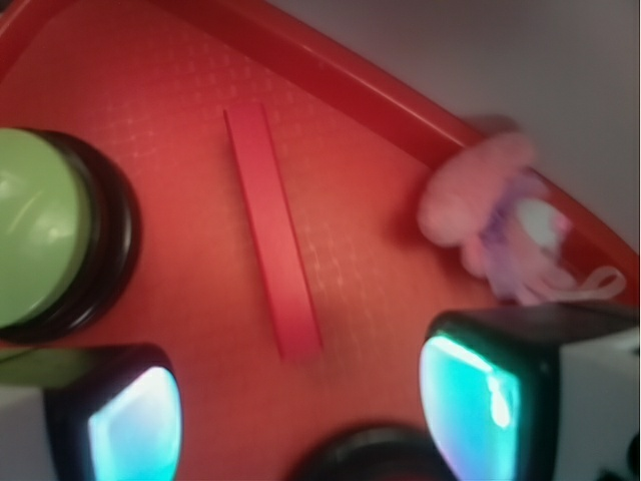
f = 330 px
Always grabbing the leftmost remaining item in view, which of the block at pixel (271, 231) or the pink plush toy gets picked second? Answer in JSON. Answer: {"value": "the pink plush toy"}
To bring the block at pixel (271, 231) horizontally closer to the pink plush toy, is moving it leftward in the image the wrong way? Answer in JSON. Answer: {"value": "yes"}
